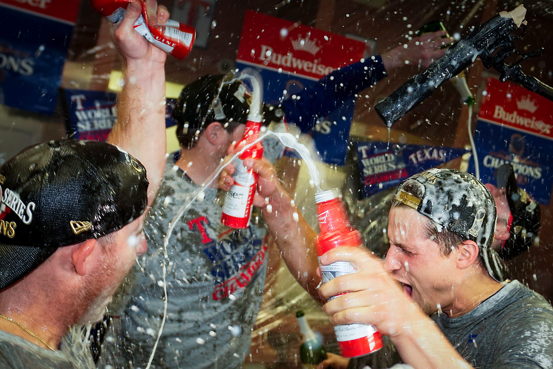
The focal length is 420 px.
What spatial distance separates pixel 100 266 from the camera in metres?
1.09

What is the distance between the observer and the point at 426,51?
7.09 ft

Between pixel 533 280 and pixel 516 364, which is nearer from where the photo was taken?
pixel 516 364

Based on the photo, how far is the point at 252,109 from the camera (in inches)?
66.8

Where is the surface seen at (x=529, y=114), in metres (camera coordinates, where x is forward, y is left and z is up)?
(4.52, -2.73, 0.75)

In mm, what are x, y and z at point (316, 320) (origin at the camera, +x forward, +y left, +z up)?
(3461, -332, -1123)

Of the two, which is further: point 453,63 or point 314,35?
point 314,35

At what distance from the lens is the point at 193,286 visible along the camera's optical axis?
6.31ft

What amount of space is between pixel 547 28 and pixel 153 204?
460cm

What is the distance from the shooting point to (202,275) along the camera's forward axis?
194 cm

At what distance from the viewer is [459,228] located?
4.79 ft

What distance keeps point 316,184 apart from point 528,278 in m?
4.74

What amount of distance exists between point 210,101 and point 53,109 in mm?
1662

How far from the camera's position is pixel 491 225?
4.93ft

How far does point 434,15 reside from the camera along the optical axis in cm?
386

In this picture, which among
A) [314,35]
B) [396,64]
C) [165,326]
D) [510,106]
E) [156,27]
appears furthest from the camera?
[510,106]

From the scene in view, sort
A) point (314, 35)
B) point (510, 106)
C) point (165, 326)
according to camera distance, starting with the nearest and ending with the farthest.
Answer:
point (165, 326) < point (314, 35) < point (510, 106)

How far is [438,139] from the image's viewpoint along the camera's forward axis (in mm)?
4320

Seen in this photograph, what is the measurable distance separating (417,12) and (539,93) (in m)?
2.95

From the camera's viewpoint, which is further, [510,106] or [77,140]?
[510,106]

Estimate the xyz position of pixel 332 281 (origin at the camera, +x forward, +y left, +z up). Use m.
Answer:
(1.07, -0.14, -0.25)

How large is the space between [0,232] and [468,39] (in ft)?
4.25

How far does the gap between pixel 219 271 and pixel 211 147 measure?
0.63 m
